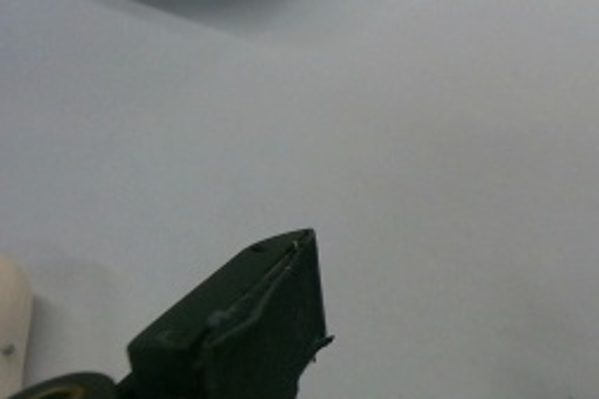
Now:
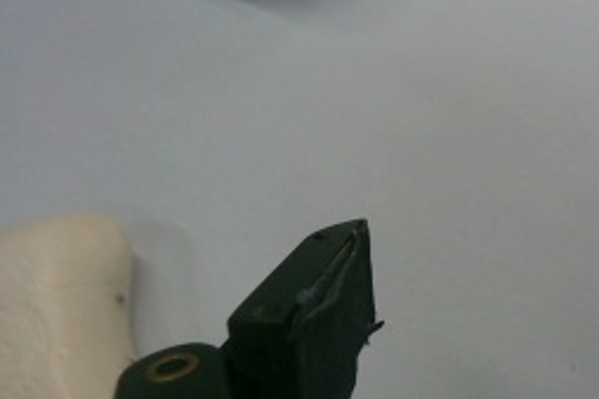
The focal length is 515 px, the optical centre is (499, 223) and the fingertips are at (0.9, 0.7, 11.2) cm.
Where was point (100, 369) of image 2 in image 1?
out of view
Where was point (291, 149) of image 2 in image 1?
[234, 170]
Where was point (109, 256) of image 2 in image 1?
[1, 299]
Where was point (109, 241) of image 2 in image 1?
[3, 282]
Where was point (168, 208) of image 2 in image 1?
[85, 242]
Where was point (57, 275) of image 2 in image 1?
out of view
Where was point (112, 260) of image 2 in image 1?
[5, 303]
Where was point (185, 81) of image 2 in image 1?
[115, 104]
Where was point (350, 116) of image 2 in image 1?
[303, 132]
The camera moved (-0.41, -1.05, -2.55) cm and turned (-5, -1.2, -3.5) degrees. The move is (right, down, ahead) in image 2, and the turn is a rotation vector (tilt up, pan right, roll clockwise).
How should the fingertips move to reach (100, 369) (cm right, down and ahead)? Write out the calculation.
Same point in image 1: out of view, so can't triangulate
Depth: about 14.5 cm
Right of the camera: about -11.4 cm
Down from the camera: about 4.2 cm
From the fingertips = (right, down, depth) - fingertips = (-11.4, 4.2, 14.5) - (0.9, 0.7, 11.2) = (-12.3, 3.5, 3.3) cm
Between the fingers? no
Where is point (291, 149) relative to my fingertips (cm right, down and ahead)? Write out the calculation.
Same point in image 1: (234, 170)
Lens distortion: small
Corrected for the turn = (234, 170) rotated by (5, 1.2, 3.5) degrees = (249, 109)
Shift in x = 249 - 291 = -42 px
Pixels from centre = 249 - 499 = -250 px
Depth = (focal length * move right - pixels from centre * move ahead) / shift = (515 * (-0.41) - (-250) * (-2.55)) / (-42) = (-211.15 - 637.5) / (-42) = -848.65 / (-42) = 20.2 cm
Right of the camera = (x - centre x) * depth / focal length = (291 - 499) * 20.2 / 515 = -8.2 cm
Down from the camera = (y - centre y) * depth / focal length = (149 - 223) * 20.2 / 515 = -2.9 cm
From the fingertips = (right, down, depth) - fingertips = (-8.2, -2.9, 20.2) - (0.9, 0.7, 11.2) = (-9.1, -3.6, 9.0) cm
Between the fingers? no
